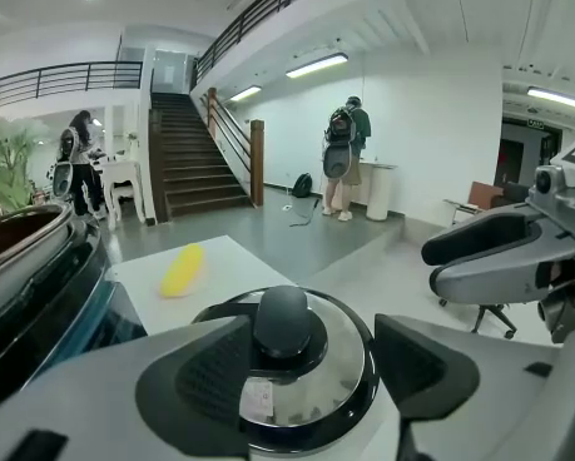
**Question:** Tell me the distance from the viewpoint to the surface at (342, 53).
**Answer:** 191.2 centimeters

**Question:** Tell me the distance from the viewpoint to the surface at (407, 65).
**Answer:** 176.3 centimeters

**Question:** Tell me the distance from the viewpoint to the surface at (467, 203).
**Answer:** 170.5 centimeters

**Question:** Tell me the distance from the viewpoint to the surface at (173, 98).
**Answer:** 426.5 centimeters

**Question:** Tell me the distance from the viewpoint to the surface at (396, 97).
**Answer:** 204.1 centimeters

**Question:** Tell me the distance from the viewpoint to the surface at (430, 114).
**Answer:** 179.2 centimeters

